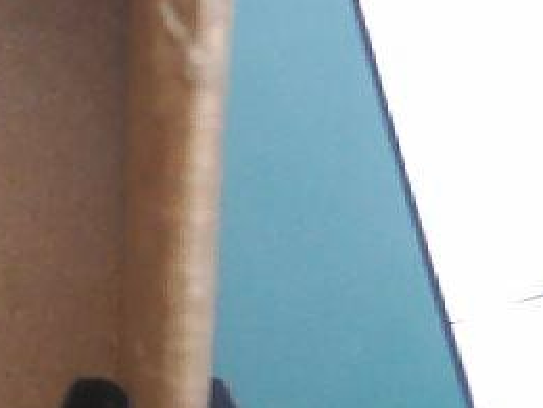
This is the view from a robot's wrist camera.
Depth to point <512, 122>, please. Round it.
48 centimetres.
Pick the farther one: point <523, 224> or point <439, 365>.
Point <523, 224>.
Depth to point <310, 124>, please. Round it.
25 centimetres.
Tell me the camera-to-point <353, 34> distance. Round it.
26 centimetres.
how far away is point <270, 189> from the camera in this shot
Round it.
25 centimetres.
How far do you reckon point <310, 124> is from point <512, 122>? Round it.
25 centimetres.
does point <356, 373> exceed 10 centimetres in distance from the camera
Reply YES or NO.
YES.
